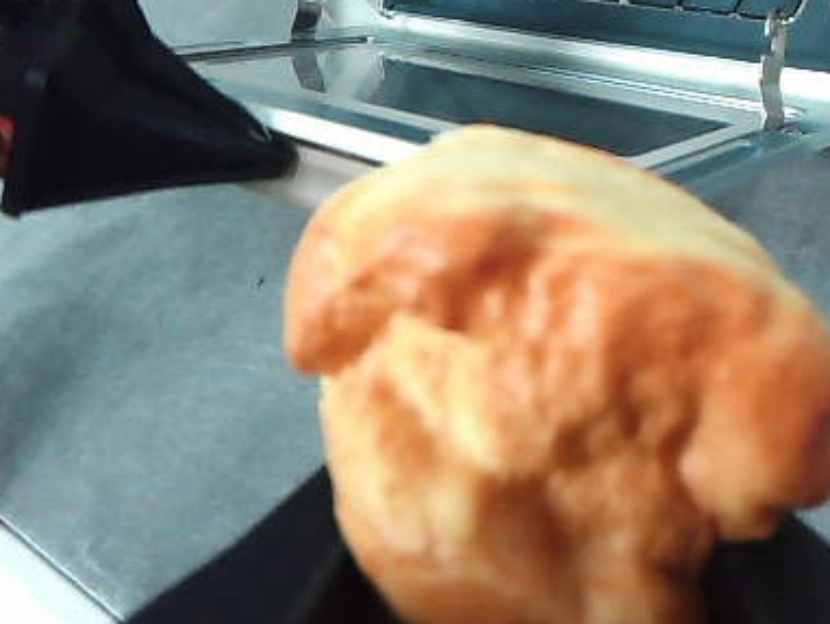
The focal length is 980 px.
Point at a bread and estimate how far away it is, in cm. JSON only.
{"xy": [563, 414], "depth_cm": 7.7}
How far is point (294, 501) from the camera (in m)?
0.094
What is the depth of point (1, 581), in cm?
47.2
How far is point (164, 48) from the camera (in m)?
0.342
